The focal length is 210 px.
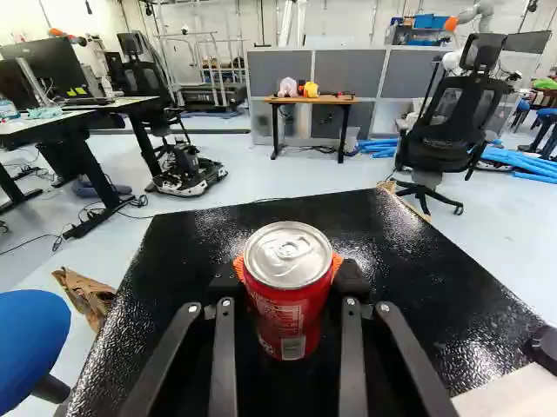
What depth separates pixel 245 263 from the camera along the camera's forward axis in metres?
0.13

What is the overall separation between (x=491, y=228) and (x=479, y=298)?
1.96 meters

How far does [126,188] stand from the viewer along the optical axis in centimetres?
198.2

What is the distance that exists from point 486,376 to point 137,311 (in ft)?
1.16

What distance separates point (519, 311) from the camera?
0.22 meters

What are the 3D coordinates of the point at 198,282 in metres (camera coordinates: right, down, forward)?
(-0.111, 0.083, 0.262)

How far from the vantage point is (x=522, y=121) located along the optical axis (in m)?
3.90

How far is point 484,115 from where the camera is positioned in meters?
1.30

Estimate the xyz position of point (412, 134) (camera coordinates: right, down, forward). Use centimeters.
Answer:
(95.2, -63.0, 157.4)

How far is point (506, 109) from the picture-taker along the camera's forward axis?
252.4cm

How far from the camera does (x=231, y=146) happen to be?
3.19m

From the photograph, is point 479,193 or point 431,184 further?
point 479,193

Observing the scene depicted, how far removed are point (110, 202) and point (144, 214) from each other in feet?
0.84

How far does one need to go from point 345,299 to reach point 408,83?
332.7 cm

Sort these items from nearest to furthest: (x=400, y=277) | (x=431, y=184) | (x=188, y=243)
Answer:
(x=400, y=277)
(x=188, y=243)
(x=431, y=184)

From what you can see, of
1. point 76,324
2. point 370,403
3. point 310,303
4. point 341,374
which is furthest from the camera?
point 76,324

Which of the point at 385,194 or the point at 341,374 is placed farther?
the point at 385,194

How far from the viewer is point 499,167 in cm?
244.5

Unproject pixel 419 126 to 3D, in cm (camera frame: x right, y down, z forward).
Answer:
(97.4, -66.4, 151.2)

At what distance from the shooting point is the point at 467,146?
150.6 centimetres

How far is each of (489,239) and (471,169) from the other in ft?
1.76

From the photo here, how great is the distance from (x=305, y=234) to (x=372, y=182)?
2.28 m
